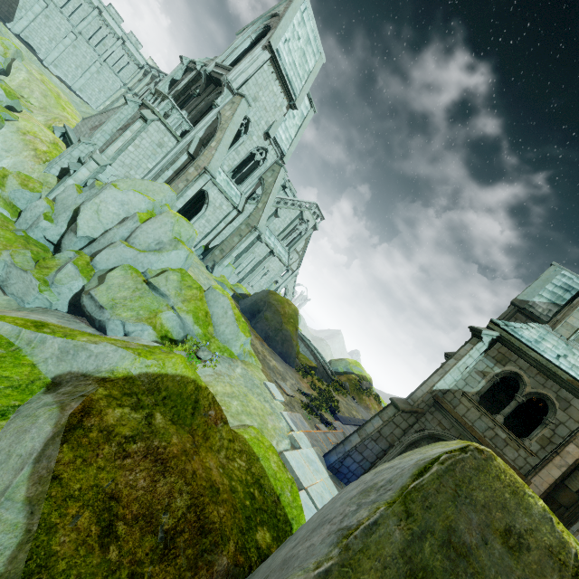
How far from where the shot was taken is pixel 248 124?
24.5 metres

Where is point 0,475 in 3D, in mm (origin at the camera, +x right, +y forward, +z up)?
(-2334, 2338, -1501)

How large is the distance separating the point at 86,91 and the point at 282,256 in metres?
40.0

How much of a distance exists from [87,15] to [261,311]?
162ft

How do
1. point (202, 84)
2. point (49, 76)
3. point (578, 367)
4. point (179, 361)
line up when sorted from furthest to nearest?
point (49, 76), point (202, 84), point (578, 367), point (179, 361)

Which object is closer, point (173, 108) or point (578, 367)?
point (578, 367)

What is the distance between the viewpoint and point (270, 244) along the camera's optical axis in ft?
111

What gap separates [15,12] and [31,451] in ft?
191

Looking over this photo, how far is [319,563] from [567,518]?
40.0 ft

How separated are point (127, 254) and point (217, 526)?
15.0 metres

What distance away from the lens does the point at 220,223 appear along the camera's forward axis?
27562 mm

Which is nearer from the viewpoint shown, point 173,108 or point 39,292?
point 39,292

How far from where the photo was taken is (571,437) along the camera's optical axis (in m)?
9.13

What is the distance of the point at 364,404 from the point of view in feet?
117

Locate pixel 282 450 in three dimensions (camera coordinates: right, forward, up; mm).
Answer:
(-228, 9719, -5391)

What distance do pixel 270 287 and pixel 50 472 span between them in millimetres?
37598

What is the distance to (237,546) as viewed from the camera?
279 cm

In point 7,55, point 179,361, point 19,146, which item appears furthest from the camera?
point 7,55

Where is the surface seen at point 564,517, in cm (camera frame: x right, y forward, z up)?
(817, 859, -675)

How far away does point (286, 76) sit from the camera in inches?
919

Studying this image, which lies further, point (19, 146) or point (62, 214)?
point (19, 146)

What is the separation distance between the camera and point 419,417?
11102 mm

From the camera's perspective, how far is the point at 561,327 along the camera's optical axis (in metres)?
11.3
